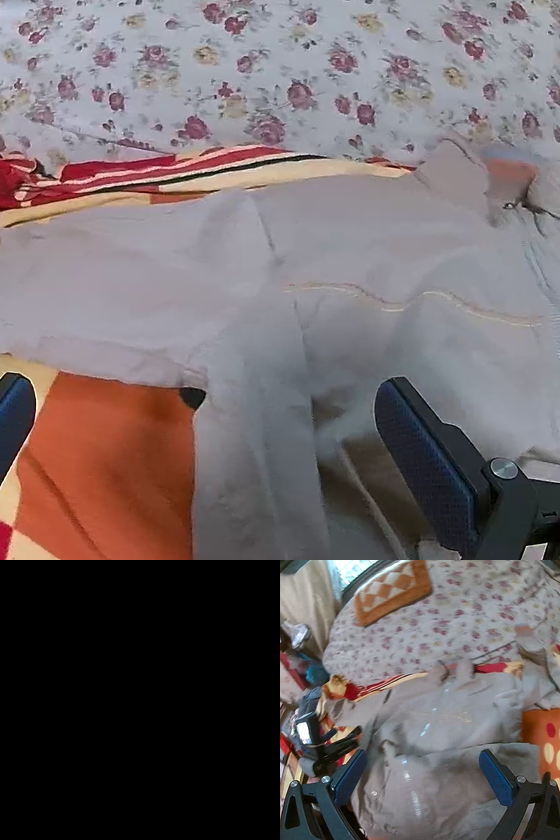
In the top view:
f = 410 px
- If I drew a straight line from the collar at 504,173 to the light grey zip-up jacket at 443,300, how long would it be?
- 22.3 cm.
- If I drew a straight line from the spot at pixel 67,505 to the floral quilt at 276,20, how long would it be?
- 44.3 cm.
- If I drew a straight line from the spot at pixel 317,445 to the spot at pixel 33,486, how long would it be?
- 13.9 cm.
